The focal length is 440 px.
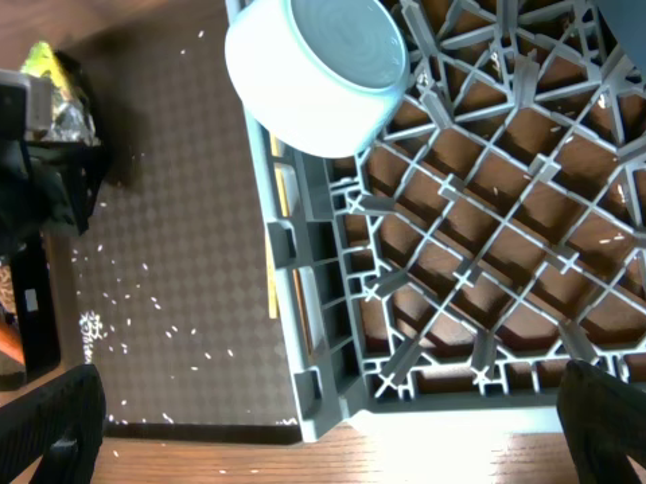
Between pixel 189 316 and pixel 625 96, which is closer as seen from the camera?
pixel 625 96

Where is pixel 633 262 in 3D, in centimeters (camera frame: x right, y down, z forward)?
(19.9, 1.3, 27.2)

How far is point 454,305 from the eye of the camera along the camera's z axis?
1.058 ft

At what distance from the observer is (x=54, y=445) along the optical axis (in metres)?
0.073

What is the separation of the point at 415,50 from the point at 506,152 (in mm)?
99

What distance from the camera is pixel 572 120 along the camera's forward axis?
0.280 meters

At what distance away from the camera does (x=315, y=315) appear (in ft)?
0.966

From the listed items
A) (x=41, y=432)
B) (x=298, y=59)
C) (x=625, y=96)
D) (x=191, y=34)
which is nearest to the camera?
(x=41, y=432)

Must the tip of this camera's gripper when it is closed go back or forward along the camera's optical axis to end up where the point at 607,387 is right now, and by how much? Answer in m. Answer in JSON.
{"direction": "back", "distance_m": 0.018}

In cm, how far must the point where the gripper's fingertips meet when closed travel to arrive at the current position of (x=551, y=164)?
19.5

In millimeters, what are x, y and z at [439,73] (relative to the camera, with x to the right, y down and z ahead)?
(84, -122, 310)

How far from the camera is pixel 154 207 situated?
1.417ft

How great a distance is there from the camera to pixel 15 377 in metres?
0.505

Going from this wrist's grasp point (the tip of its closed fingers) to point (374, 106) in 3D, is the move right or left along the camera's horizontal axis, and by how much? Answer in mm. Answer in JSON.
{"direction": "right", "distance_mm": 27}

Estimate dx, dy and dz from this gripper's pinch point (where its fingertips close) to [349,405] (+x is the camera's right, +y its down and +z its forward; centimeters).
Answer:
(1.6, 8.3, 21.7)

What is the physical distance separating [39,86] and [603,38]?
1.354ft

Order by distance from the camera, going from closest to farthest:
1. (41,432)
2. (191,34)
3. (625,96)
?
(41,432)
(625,96)
(191,34)

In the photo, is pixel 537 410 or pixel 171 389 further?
pixel 171 389

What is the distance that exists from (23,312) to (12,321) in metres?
0.070

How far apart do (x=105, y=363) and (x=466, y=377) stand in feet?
1.205

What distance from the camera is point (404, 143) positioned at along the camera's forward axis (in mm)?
327

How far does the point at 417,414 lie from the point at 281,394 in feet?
0.415

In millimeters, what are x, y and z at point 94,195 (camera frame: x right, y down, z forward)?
(-220, -45, 427)

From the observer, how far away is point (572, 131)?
277mm

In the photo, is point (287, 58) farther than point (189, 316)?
No

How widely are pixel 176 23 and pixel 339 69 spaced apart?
255 millimetres

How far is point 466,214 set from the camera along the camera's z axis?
1.034 feet
